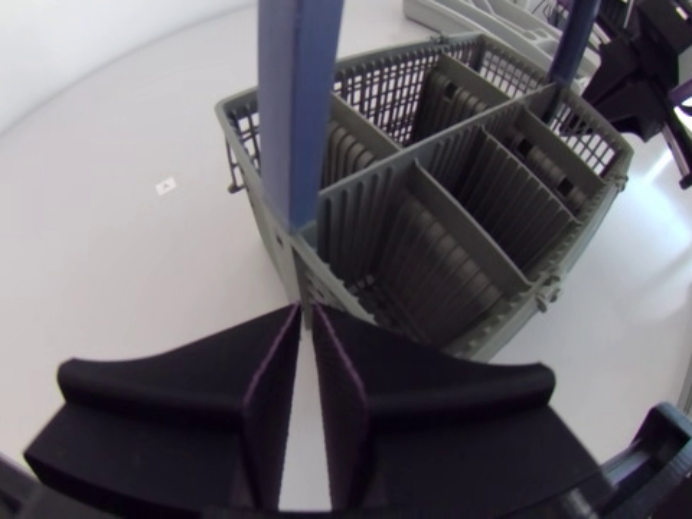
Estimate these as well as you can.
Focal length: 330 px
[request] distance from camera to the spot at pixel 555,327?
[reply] It's about 21.6 cm away.
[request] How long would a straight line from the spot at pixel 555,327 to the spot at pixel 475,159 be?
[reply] It comes to 15.3 cm.
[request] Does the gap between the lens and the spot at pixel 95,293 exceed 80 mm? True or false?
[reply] True
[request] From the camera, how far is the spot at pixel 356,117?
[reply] Somewhere near 15.0 cm.
